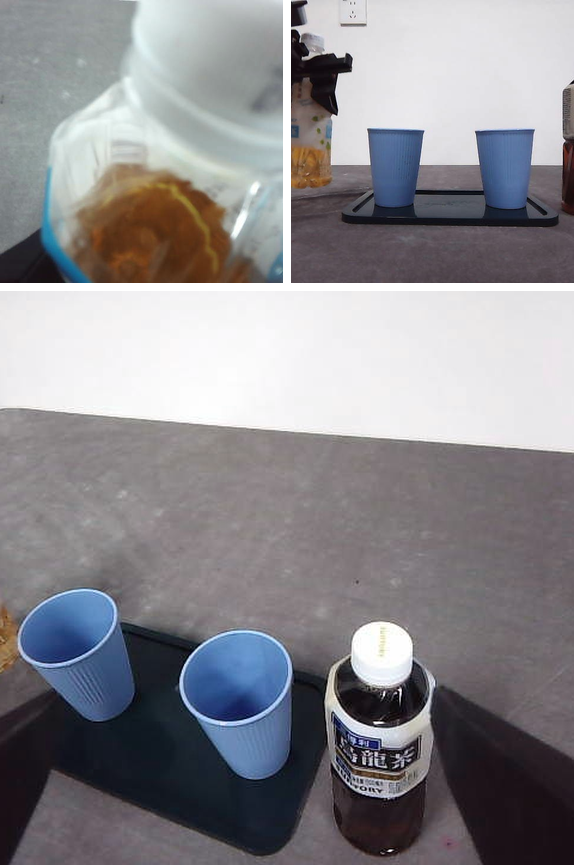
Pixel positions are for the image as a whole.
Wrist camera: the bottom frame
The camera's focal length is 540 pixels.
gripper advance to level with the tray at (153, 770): 27 centimeters.
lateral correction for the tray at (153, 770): Left.
